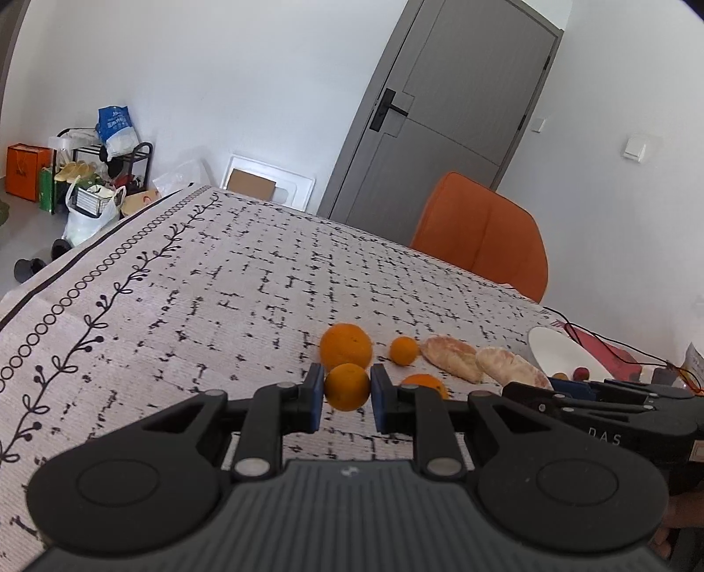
Compute the depth of point [201, 78] in camera coordinates. Round it.
=> 51in
How far back from the lens is point [483, 249]? Round it.
=> 34in
I need to know: is point [225, 303] nearer the camera than point [98, 337] is?
=> no
